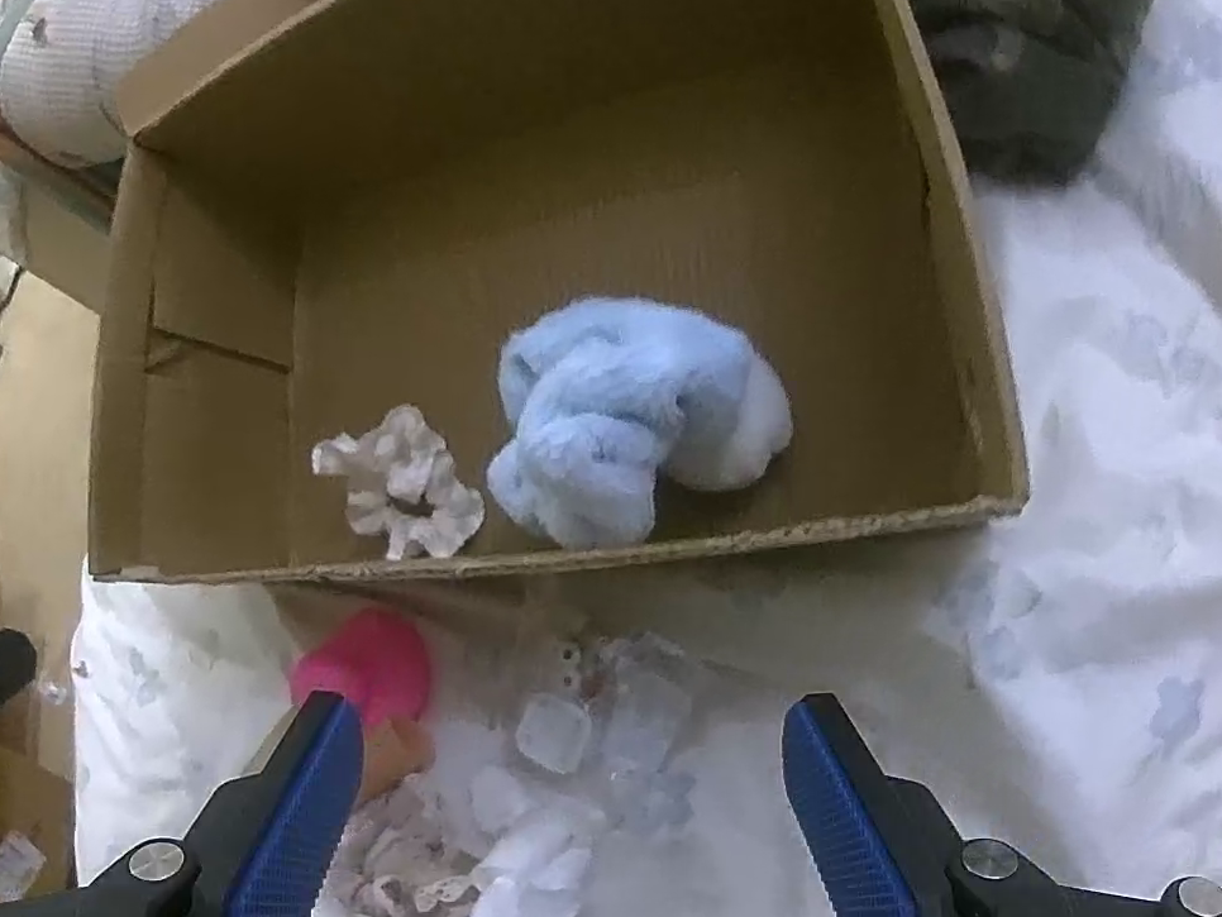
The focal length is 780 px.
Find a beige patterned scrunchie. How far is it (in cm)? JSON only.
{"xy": [402, 481], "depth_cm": 26.8}
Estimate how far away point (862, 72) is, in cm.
22.8
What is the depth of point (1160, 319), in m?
0.19
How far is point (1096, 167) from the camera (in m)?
0.22
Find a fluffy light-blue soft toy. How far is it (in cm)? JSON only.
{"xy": [630, 424], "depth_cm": 18.0}
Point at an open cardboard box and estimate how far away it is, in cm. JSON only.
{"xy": [915, 51], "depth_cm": 12.8}
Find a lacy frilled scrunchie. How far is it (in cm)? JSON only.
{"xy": [402, 904], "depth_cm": 22.2}
